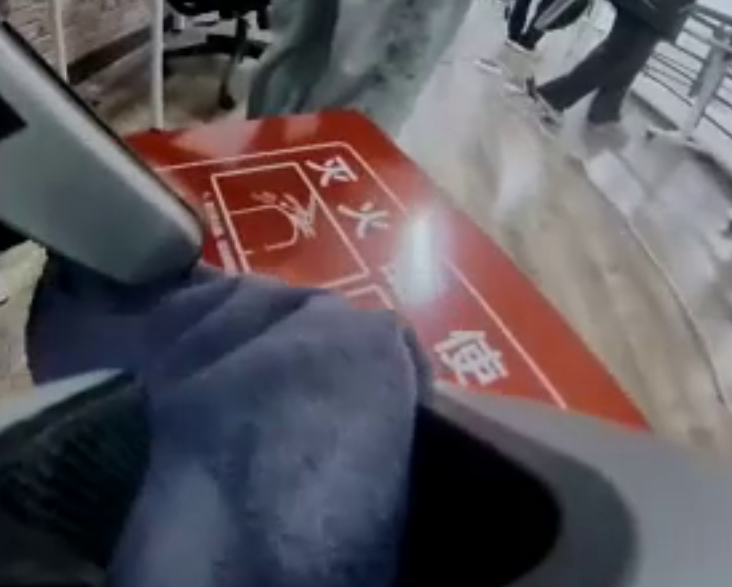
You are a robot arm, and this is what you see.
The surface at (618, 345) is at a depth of 1.04 metres.
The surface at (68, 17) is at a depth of 0.92 metres.
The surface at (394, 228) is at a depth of 0.19 metres.
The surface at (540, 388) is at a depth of 0.15 metres.
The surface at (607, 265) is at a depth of 1.27 metres.
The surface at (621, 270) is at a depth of 1.27 metres.
